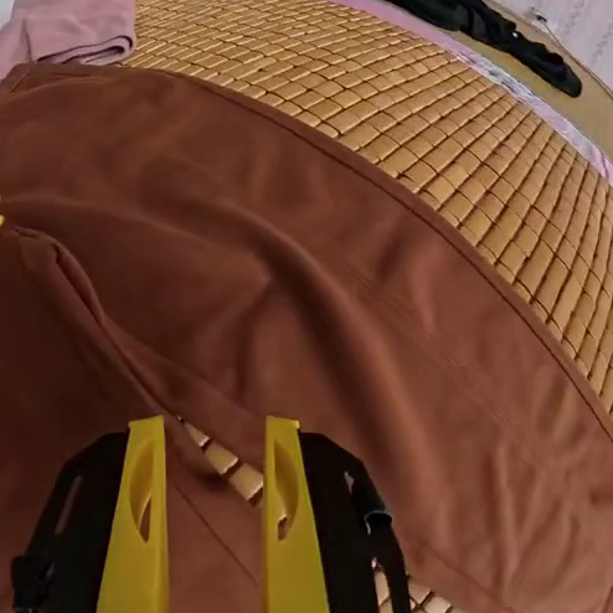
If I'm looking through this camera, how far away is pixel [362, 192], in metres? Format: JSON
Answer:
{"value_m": 0.313}
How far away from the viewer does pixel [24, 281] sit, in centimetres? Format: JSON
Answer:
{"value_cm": 22.2}
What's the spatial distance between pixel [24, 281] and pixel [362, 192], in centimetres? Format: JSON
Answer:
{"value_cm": 29.1}
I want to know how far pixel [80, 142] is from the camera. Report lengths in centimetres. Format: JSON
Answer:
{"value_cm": 30.2}
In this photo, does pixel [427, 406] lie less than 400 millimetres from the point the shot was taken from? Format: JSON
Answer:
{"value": true}
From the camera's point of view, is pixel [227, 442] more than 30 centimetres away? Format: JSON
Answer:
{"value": false}
